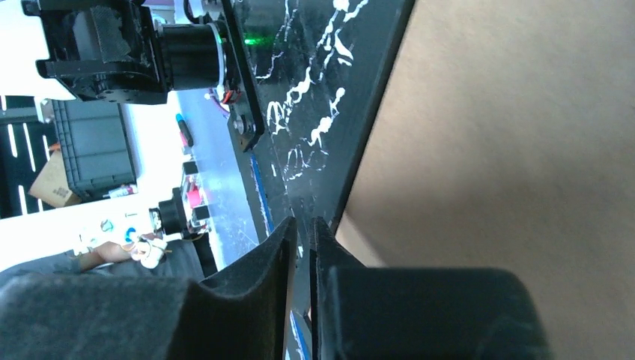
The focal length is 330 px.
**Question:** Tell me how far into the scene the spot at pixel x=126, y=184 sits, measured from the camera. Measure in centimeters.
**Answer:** about 196.7 centimeters

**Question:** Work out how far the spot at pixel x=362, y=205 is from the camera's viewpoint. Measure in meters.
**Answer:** about 0.151 meters

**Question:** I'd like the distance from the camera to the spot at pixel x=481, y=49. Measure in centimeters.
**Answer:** about 8.5 centimeters

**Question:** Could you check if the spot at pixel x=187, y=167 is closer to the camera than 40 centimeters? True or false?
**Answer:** false

